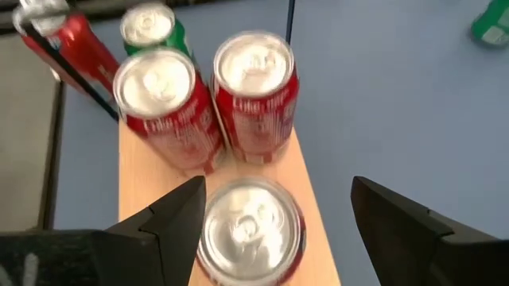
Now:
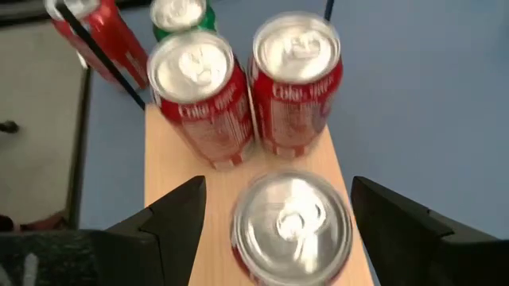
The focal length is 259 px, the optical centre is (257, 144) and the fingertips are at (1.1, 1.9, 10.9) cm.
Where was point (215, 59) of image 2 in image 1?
[179, 75]
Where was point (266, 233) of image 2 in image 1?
[224, 239]
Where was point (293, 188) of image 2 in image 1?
[250, 196]
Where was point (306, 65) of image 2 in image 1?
[263, 80]
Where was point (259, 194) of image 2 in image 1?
[220, 203]
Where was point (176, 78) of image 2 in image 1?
[140, 94]
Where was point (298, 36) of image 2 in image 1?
[255, 54]
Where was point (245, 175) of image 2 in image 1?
[216, 183]
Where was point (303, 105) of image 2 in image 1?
[263, 116]
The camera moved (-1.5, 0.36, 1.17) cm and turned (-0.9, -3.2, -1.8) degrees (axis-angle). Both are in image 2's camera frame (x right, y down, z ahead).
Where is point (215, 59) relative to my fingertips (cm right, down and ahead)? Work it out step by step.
Match in image 1: (179, 75)
Lens distortion: small
With the camera's turn undone = (179, 75) rotated by (0.9, 3.2, 1.8) degrees = (196, 70)
Parallax in x = 196 - 215 = -19 px
Pixels from centre = 196 - 257 = -61 px
Depth = (focal length * move right - pixels from centre * move ahead) / parallax = (259 * (-1.5) - (-61) * 1.17) / (-19) = (-388.5 - (-71.37)) / (-19) = -317.13 / (-19) = 16.7 cm
Right of the camera = (x - centre x) * depth / focal length = (215 - 257) * 16.7 / 259 = -2.7 cm
Down from the camera = (y - centre y) * depth / focal length = (59 - 144) * 16.7 / 259 = -5.5 cm
Offset = (right, down, depth) - fingertips = (-2.7, -5.5, 16.7) - (1.1, 1.9, 10.9) = (-3.8, -7.4, 5.8) cm
Between the fingers? no
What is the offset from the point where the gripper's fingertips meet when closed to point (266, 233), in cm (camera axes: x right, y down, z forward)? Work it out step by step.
Match in image 1: (224, 239)
Lens distortion: small
With the camera's turn undone = (224, 239) rotated by (0.9, 3.2, 1.8) degrees = (236, 233)
Parallax in x = 236 - 266 = -30 px
Pixels from centre = 236 - 257 = -21 px
Depth = (focal length * move right - pixels from centre * move ahead) / parallax = (259 * (-1.5) - (-21) * 1.17) / (-30) = (-388.5 - (-24.57)) / (-30) = -363.93 / (-30) = 12.1 cm
Right of the camera = (x - centre x) * depth / focal length = (266 - 257) * 12.1 / 259 = 0.4 cm
Down from the camera = (y - centre y) * depth / focal length = (233 - 144) * 12.1 / 259 = 4.2 cm
Offset = (right, down, depth) - fingertips = (0.4, 4.2, 12.1) - (1.1, 1.9, 10.9) = (-0.7, 2.3, 1.2) cm
Between the fingers? no
